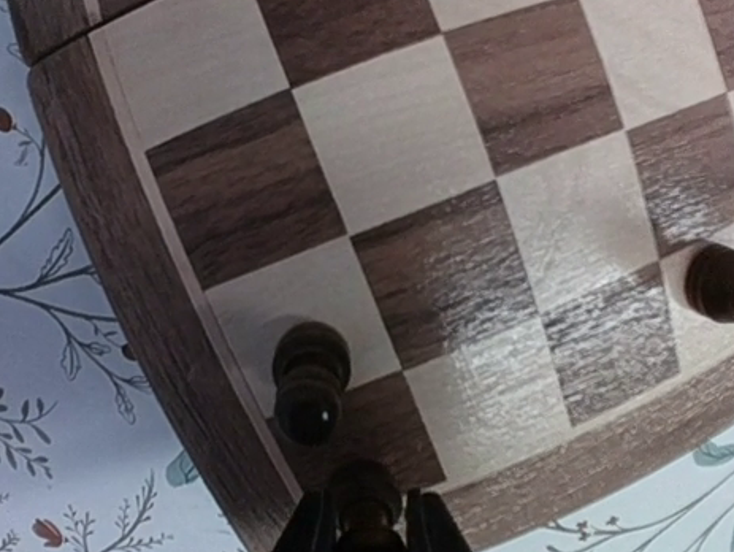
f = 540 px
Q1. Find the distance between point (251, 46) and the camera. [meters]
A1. The scene depth at point (251, 46) is 0.093 metres.

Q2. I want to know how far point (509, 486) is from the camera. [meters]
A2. The distance from the camera to point (509, 486) is 0.117 metres.

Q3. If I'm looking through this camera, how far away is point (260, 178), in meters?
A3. The distance from the camera to point (260, 178) is 0.099 metres.

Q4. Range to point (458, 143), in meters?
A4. Point (458, 143) sits 0.099 metres from the camera.

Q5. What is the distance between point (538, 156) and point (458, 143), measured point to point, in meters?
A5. The real-world distance between point (538, 156) and point (458, 143) is approximately 0.016 metres.

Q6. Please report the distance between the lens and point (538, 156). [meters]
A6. In camera coordinates, point (538, 156) has a depth of 0.101 metres.

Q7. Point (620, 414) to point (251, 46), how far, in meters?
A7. The real-world distance between point (620, 414) and point (251, 46) is approximately 0.113 metres.

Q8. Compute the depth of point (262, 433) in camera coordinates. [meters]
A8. From the lens, point (262, 433) is about 0.110 metres away.

